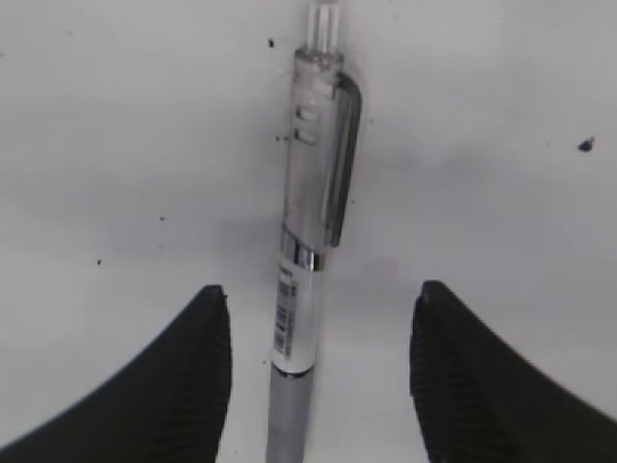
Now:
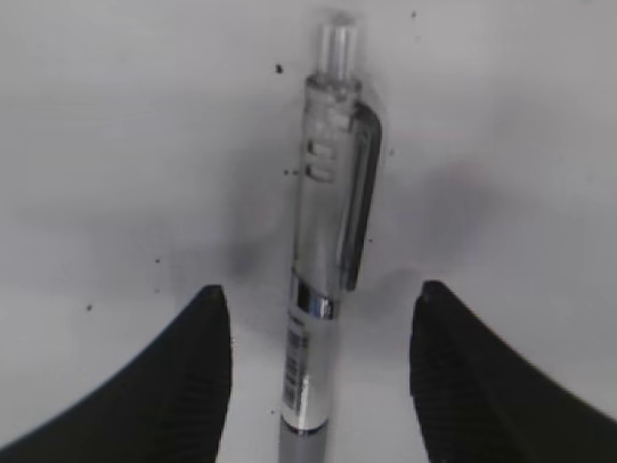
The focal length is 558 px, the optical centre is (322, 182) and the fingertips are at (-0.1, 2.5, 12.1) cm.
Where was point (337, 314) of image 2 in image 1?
[322, 266]
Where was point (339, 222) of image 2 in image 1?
[323, 183]
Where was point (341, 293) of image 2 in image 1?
[326, 248]
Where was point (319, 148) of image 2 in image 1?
[306, 114]
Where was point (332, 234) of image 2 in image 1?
[317, 193]
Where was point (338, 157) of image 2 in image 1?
[322, 123]
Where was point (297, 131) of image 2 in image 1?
[287, 100]
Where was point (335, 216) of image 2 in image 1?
[320, 176]
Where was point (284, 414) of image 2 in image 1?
[275, 360]
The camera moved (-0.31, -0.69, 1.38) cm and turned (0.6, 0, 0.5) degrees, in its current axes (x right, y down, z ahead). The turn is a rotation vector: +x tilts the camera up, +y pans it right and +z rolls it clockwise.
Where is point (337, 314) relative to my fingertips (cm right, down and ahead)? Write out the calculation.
Match in image 1: (322, 266)
Lens distortion: small
Corrected for the turn = (322, 266) rotated by (-0.6, 0, -0.5) degrees = (323, 272)
Parallax in y = 272 - 314 = -42 px
Pixels from centre = 272 - 182 = 90 px
Depth = (focal length * move down - pixels from centre * move ahead) / parallax = (558 * (-0.69) - 90 * 1.38) / (-42) = (-385.02 - 124.2) / (-42) = -509.22 / (-42) = 12.1 cm
Right of the camera = (x - centre x) * depth / focal length = (337 - 322) * 12.1 / 558 = 0.3 cm
Down from the camera = (y - centre y) * depth / focal length = (314 - 182) * 12.1 / 558 = 2.9 cm
Offset = (right, down, depth) - fingertips = (0.3, 2.9, 12.1) - (-0.1, 2.5, 12.1) = (0.4, 0.4, 0.0) cm
Between the fingers? yes
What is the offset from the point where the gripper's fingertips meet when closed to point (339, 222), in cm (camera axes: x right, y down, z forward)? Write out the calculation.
Match in image 1: (323, 183)
Lens distortion: small
Corrected for the turn = (323, 183) rotated by (-0.6, 0, -0.5) degrees = (323, 189)
Parallax in y = 189 - 222 = -33 px
Pixels from centre = 189 - 182 = 7 px
Depth = (focal length * move down - pixels from centre * move ahead) / parallax = (558 * (-0.69) - 7 * 1.38) / (-33) = (-385.02 - 9.66) / (-33) = -394.68 / (-33) = 12.0 cm
Right of the camera = (x - centre x) * depth / focal length = (339 - 322) * 12.0 / 558 = 0.4 cm
Down from the camera = (y - centre y) * depth / focal length = (222 - 182) * 12.0 / 558 = 0.9 cm
Offset = (right, down, depth) - fingertips = (0.4, 0.9, 12.0) - (-0.1, 2.5, 12.1) = (0.5, -1.6, -0.1) cm
Between the fingers? maybe
